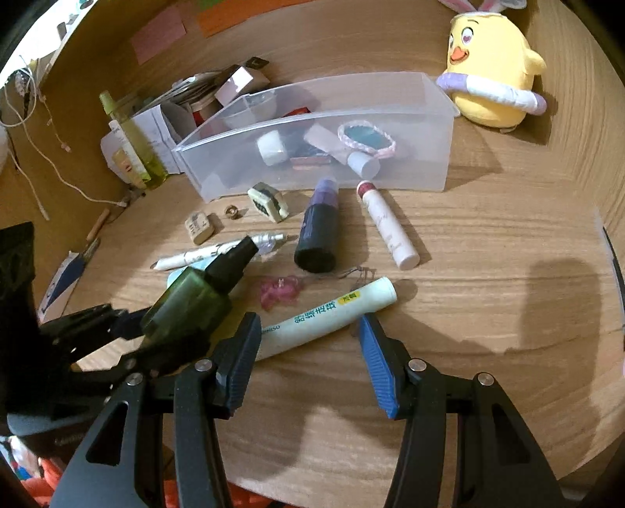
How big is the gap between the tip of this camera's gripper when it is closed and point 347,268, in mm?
47

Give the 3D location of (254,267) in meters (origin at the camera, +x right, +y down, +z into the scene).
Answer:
(-0.041, 0.006, 0.179)

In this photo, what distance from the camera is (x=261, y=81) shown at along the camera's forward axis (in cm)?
32.0

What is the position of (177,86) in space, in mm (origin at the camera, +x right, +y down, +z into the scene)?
(-215, -284, 277)

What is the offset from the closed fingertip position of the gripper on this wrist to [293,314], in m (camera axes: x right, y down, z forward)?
(-0.010, -0.002, 0.016)

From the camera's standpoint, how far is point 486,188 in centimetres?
16.6

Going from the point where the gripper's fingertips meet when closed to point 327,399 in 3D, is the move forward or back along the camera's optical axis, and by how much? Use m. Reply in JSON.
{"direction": "back", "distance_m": 0.020}

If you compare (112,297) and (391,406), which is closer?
(391,406)

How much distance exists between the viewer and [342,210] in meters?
0.192

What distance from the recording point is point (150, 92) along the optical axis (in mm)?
363

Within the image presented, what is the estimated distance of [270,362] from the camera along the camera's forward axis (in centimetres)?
12.9

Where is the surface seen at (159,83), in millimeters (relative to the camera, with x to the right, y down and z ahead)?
(-326, -386, 347)

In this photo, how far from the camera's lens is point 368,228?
0.173 m

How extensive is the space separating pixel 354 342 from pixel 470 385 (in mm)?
69

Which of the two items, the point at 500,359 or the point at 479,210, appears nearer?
the point at 500,359

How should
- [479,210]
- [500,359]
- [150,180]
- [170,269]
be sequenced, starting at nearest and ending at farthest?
[500,359] < [479,210] < [170,269] < [150,180]

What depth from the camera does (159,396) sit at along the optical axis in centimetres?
6.2

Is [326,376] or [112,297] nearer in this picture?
[326,376]

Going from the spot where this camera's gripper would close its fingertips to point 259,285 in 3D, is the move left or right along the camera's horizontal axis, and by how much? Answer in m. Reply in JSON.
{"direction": "left", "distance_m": 0.035}

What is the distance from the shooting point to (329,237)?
148mm

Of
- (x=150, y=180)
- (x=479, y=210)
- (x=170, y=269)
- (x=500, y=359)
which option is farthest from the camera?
(x=150, y=180)

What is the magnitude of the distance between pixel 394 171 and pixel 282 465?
21.3 cm

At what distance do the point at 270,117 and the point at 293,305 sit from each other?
29.1cm

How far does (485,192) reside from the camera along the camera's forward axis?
0.163 metres

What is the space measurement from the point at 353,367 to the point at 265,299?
0.072 m

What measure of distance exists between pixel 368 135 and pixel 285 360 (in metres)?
0.161

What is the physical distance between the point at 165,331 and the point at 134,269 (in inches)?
6.60
